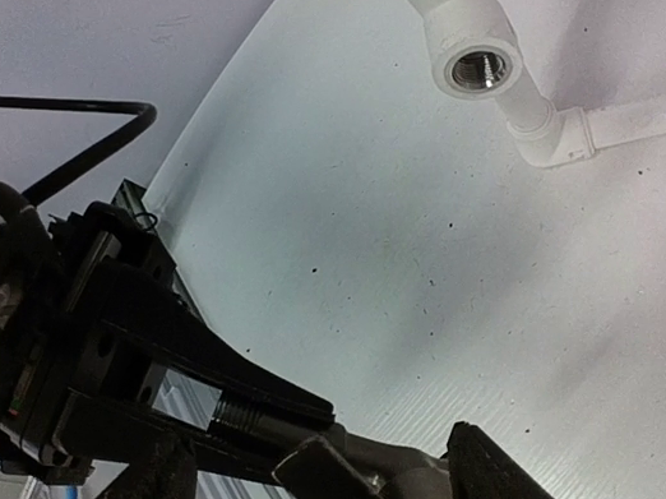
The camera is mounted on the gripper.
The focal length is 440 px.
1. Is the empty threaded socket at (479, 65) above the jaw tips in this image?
Yes.
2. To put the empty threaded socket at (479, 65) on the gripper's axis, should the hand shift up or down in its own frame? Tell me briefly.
It's up in the gripper's frame.
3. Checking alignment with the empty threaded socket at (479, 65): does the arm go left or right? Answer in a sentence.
Horizontally, the empty threaded socket at (479, 65) is offset from the gripper to the right.
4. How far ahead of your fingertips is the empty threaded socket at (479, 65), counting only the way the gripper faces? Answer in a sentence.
The remaining forward travel before the fingers are even with the empty threaded socket at (479, 65) is 11.3 cm.
